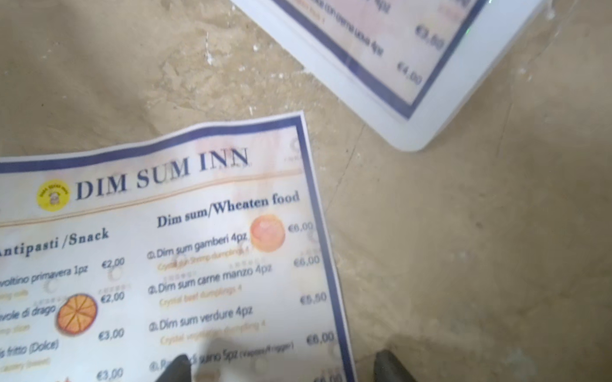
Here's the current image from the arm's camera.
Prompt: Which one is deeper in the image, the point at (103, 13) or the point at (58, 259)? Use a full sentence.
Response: Of the point at (58, 259) and the point at (103, 13), the one sitting further away is the point at (103, 13).

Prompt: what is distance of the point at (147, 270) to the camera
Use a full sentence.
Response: The distance between the lens and the point at (147, 270) is 4.3in.

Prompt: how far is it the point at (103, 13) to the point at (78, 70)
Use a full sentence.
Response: Taking depth into account, the point at (103, 13) and the point at (78, 70) are 1.4in apart.

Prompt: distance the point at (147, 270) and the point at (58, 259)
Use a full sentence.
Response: The straight-line distance between the point at (147, 270) and the point at (58, 259) is 1.5in.

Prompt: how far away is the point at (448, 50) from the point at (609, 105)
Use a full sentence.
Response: Measured point to point, the point at (609, 105) and the point at (448, 50) are 3.6in apart.

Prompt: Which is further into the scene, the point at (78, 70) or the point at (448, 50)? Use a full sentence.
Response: Between the point at (448, 50) and the point at (78, 70), the one that lies farther from the camera is the point at (78, 70).

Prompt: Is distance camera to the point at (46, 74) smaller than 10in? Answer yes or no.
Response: Yes

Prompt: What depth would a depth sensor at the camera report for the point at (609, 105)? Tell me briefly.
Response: The point at (609, 105) is at a depth of 5.2in.

